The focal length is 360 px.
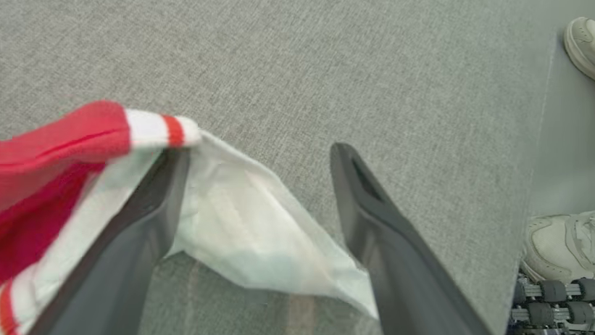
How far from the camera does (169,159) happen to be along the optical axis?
9.1cm

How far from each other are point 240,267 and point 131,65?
0.098 m

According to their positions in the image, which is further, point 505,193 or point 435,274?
point 505,193

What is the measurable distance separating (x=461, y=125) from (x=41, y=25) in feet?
0.700

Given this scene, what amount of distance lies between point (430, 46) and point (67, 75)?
0.621 ft

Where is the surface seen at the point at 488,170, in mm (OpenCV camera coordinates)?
(97, 0, 194)

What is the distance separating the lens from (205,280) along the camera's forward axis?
0.129 m

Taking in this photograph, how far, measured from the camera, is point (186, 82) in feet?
0.492

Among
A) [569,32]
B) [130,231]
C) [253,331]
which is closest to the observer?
[130,231]

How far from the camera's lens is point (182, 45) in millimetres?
155

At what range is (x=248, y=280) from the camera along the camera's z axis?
0.424ft

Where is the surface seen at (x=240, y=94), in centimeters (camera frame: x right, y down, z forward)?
(-2.5, -3.3, 15.6)

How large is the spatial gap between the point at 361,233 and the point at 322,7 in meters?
0.146

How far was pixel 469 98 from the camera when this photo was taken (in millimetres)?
204

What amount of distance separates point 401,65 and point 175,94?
0.395 feet

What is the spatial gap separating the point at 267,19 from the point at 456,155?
0.386 ft

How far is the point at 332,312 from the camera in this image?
143 millimetres

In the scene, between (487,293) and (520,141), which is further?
(520,141)

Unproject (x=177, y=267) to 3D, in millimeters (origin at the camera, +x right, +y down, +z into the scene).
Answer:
(-43, 36, 127)

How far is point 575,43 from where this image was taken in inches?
29.55

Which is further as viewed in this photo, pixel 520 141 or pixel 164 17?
pixel 520 141

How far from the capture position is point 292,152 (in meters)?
0.156

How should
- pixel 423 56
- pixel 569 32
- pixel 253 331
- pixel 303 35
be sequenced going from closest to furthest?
pixel 253 331, pixel 303 35, pixel 423 56, pixel 569 32
